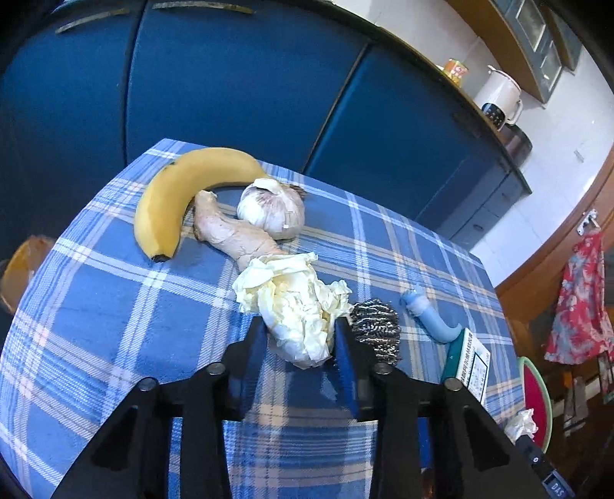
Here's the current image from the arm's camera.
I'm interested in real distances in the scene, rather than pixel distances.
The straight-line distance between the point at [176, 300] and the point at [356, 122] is 459 millimeters.
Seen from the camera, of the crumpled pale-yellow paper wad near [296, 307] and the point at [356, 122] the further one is the point at [356, 122].
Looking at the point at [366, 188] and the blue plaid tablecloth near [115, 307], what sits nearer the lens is the blue plaid tablecloth near [115, 307].
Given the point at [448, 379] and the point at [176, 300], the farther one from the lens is the point at [176, 300].
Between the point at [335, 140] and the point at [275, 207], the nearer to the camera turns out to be the point at [275, 207].
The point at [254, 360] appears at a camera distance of 86 millimeters.
